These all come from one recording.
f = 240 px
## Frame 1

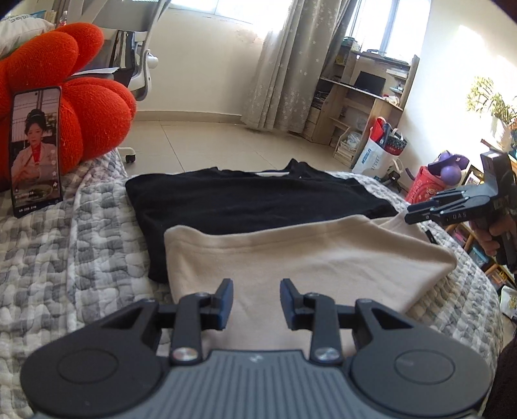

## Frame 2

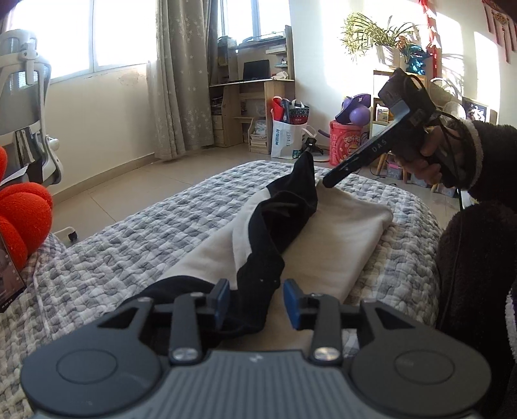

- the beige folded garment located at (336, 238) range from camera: 31.3 cm.
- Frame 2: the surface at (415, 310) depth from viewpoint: 21.0 cm.
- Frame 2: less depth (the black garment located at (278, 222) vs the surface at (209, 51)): The black garment located at (278, 222).
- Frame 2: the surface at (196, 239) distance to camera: 35.8 cm.
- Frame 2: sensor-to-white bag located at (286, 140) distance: 198.0 cm.
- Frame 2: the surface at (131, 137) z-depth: 206.0 cm.
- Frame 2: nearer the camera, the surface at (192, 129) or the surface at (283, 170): The surface at (283, 170).
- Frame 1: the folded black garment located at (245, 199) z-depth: 29.4 cm.
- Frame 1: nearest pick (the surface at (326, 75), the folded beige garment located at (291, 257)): The folded beige garment located at (291, 257).
